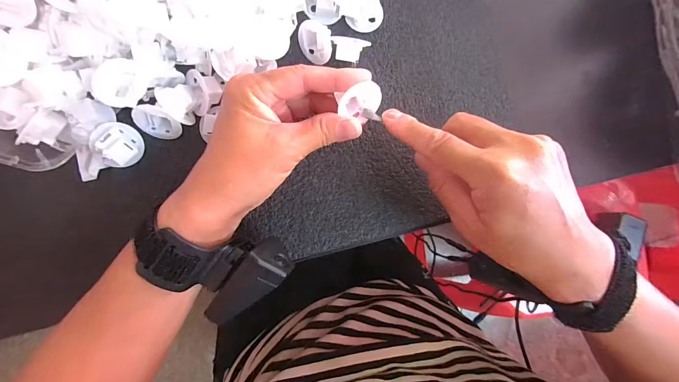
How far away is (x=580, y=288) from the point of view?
0.20 metres

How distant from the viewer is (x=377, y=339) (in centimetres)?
33.0

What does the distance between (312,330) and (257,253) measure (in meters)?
0.16

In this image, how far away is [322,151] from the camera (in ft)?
0.90

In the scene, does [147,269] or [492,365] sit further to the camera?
[492,365]

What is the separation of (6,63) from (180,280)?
162mm

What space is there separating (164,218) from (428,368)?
0.762ft

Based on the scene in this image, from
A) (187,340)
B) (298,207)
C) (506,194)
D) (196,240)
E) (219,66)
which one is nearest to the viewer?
(506,194)

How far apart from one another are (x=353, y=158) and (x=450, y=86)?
10.9 centimetres

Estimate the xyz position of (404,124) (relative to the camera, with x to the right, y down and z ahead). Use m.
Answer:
(0.043, -0.044, 0.219)

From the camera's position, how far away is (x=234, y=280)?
22.5 centimetres

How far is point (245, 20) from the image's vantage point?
0.23 meters

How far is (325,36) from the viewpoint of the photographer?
259 mm

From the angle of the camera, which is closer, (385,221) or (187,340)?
(385,221)

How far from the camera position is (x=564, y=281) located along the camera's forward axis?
0.20 metres

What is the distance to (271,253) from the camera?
23.0 centimetres

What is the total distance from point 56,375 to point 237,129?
0.18 meters

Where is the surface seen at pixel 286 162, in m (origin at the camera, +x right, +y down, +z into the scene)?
(-0.034, -0.018, 0.213)

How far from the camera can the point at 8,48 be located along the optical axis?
192mm

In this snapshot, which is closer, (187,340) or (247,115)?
(247,115)

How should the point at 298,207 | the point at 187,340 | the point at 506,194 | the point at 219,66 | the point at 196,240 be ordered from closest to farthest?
1. the point at 506,194
2. the point at 196,240
3. the point at 219,66
4. the point at 298,207
5. the point at 187,340

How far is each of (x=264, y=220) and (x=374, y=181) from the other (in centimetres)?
9.6

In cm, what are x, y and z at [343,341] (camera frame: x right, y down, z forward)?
(0.4, 14.8, 32.3)
